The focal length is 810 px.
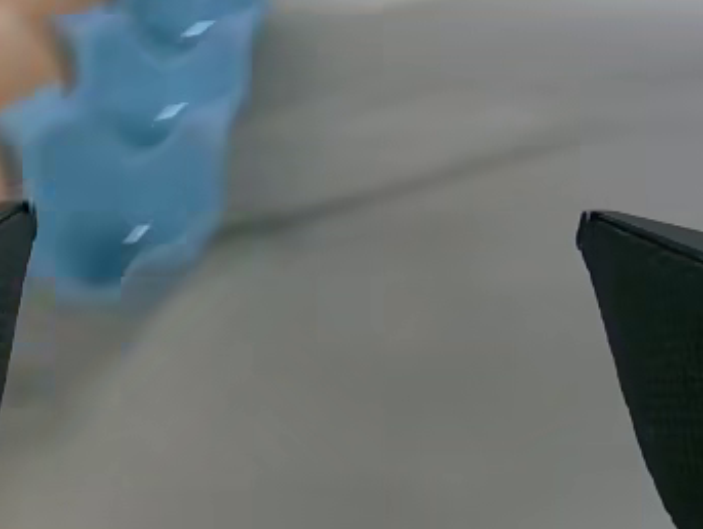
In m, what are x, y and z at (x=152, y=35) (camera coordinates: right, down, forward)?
(-0.059, -0.068, 0.229)

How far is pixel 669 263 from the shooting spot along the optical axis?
8.8 centimetres

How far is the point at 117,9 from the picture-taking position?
8.91 inches

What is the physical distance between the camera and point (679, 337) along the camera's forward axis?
0.280ft

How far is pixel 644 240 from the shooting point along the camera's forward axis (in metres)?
0.095

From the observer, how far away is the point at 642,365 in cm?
9.4

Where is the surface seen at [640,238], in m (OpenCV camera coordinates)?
(0.032, -0.003, 0.096)

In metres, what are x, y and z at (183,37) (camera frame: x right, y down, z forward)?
(-0.050, -0.068, 0.234)

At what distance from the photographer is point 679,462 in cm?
8.8

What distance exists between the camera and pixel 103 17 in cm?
21.5

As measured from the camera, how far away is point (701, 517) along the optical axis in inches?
3.35

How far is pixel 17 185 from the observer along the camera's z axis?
17.5 cm
